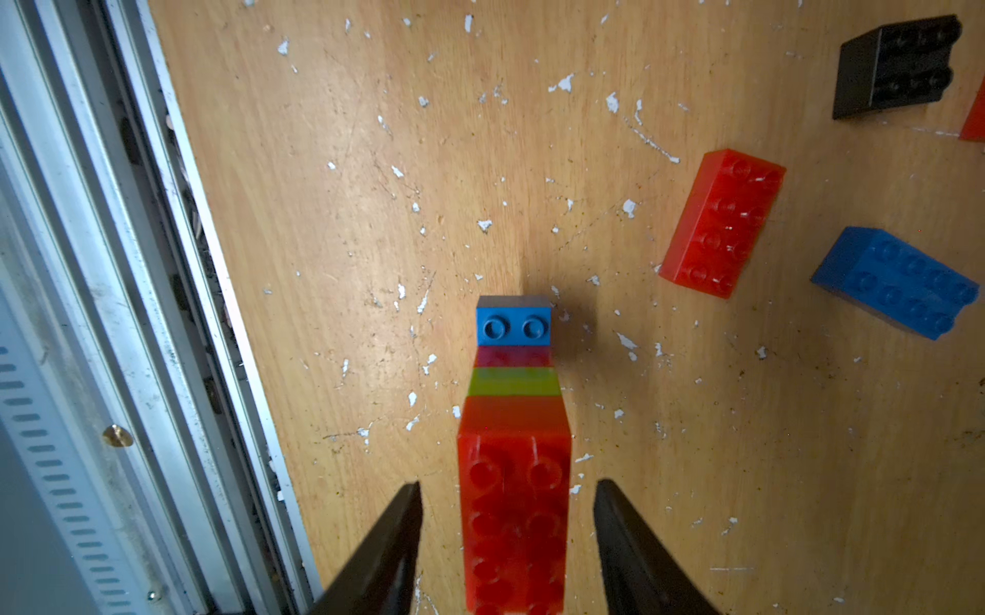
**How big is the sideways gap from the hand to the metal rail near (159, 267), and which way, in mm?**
left: 208 mm

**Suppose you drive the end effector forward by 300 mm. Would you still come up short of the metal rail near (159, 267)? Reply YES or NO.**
NO

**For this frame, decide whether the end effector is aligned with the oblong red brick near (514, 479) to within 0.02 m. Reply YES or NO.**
YES

